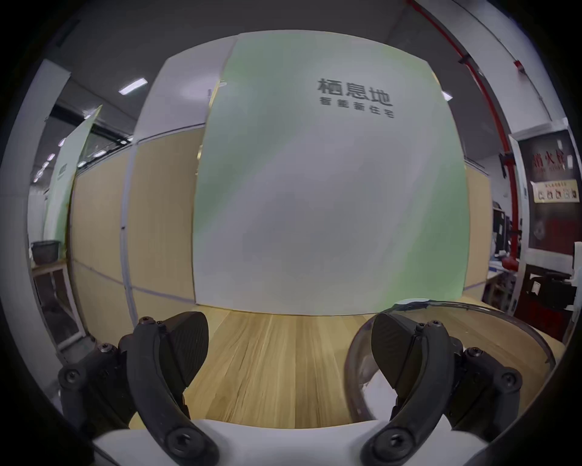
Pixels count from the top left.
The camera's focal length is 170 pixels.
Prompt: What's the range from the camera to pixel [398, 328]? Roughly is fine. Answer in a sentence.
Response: The z-distance from the camera to pixel [398, 328] is 7 cm.

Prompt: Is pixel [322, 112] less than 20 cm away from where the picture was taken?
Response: No.

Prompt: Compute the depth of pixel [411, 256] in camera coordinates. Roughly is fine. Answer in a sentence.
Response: Pixel [411, 256] has a depth from the camera of 51 cm.

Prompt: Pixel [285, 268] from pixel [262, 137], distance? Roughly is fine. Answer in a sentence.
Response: Measured in 3D, the distance from pixel [285, 268] to pixel [262, 137] is 43 cm.

